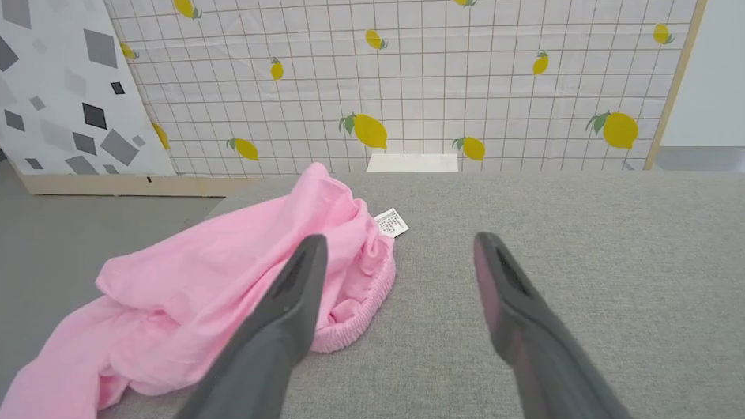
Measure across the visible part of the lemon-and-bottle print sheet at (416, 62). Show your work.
True span ≈ 124.5 cm
Opposite edges: (129, 62), (679, 62)
Span in pixels = 679 - 129 = 550 px
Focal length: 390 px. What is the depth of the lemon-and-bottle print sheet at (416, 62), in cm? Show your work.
Depth = focal length · true span / span in pixels = 390 · 124.5 / 550 = 88.3 cm
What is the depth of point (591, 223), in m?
0.350
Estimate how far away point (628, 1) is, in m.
0.736
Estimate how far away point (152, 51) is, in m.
0.899
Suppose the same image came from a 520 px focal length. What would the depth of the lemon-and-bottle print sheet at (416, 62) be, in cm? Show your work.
Depth = focal length · true span / span in pixels = 520 · 124.5 / 550 = 117.7 cm
